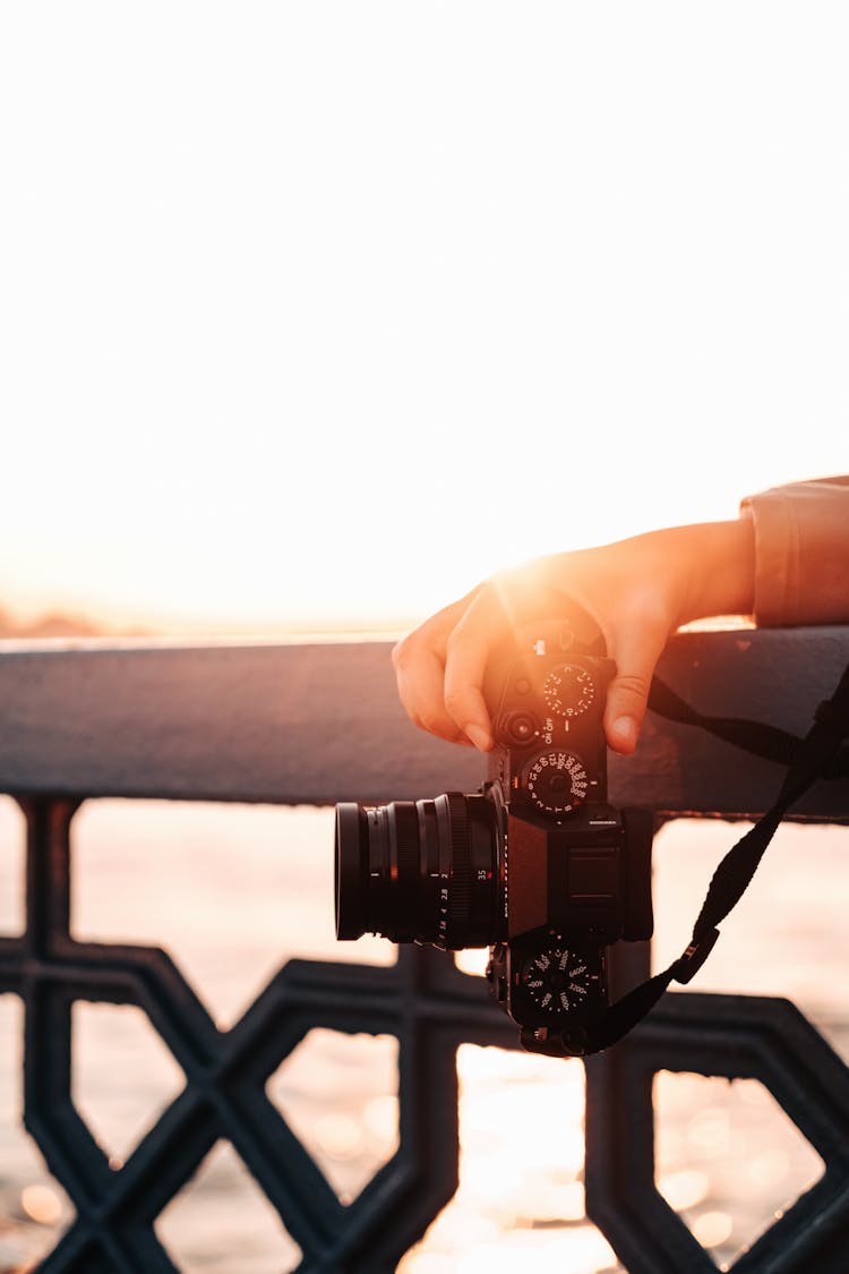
Q: Compute the depth of the camera at 514,849 in camera coordinates. [mm]
A: 698 mm
Q: Work out whether the spot at pixel 214,1054 or the spot at pixel 746,789 is the more distant one.
A: The spot at pixel 214,1054
Q: How far are the camera at 514,849 and the camera lens at 420,870 from each other (mm)?
A: 33 mm
Q: If I'm looking through this camera, how far away is the spot at pixel 87,690 (mm)?
A: 841 mm
Q: Estimate how far from the lens the camera lens at 420,870 is. [mm]
A: 711 mm
Q: Estimate depth: the spot at pixel 590,818. [mm]
A: 694 mm
